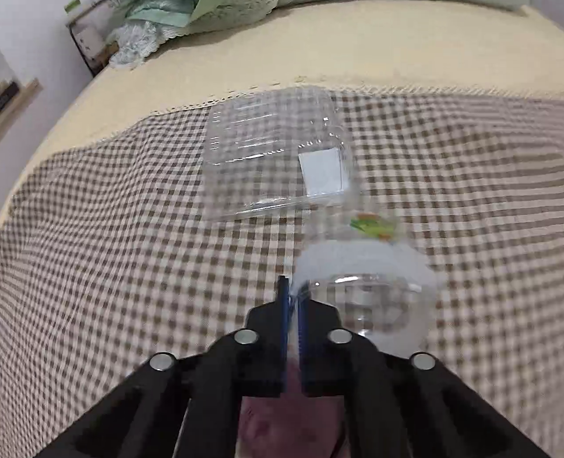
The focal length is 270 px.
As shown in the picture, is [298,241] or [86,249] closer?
[298,241]

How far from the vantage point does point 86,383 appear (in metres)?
0.158

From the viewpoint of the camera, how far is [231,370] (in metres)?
0.068

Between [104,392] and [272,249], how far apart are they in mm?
182

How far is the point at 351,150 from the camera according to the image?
22.5cm

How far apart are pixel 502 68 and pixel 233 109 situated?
41.3cm

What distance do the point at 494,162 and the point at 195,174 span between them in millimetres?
282

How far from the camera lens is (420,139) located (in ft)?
0.704

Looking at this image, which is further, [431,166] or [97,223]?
[97,223]

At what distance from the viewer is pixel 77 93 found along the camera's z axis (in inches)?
44.32

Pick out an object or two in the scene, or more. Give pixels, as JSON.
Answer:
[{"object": "clear plastic cup", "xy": [365, 298]}, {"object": "empty clear clamshell box", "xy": [276, 158]}, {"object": "purple cloth ball", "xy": [289, 427]}]

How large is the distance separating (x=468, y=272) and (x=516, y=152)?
143mm

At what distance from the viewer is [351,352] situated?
0.074 m

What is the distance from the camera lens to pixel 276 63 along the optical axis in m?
0.362

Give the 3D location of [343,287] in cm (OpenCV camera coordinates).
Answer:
(2.6, 2.6, 11.5)

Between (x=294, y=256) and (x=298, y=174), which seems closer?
(x=294, y=256)

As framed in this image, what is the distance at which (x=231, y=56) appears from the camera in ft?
1.375

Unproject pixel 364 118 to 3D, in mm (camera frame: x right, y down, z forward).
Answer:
(81, -108, 243)
